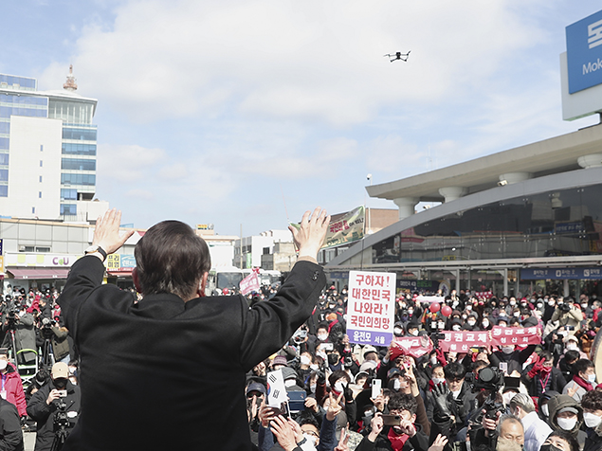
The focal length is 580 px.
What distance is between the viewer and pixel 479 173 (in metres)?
36.3

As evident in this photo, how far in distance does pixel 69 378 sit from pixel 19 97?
7840 centimetres

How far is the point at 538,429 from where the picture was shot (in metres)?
5.19

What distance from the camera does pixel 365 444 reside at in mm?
4489

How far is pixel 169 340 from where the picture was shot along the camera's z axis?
157 centimetres

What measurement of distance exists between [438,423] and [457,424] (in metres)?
1.56

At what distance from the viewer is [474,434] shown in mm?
5145

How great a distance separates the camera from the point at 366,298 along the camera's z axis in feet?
33.3

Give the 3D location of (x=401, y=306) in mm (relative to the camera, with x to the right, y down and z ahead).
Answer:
(3770, 3045, 21790)

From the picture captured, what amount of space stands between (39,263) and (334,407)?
40.6 meters

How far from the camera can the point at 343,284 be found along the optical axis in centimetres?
4159

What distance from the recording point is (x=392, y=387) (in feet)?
23.0

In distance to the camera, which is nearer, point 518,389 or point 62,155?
point 518,389

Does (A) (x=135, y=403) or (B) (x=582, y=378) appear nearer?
(A) (x=135, y=403)

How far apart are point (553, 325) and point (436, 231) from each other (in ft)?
71.3

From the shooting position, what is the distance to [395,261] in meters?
38.9

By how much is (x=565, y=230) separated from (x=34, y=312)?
866 inches

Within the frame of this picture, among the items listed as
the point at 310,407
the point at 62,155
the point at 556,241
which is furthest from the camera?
the point at 62,155

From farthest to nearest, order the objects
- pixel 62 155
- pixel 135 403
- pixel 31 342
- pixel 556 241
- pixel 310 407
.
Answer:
pixel 62 155 > pixel 556 241 > pixel 31 342 > pixel 310 407 > pixel 135 403

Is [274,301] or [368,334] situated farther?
[368,334]

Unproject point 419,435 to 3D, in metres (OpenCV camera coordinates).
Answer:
(0.96, 1.70, 4.68)

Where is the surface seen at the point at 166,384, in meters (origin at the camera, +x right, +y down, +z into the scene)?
(-0.36, 0.42, 1.55)

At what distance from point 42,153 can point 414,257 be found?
5436 cm
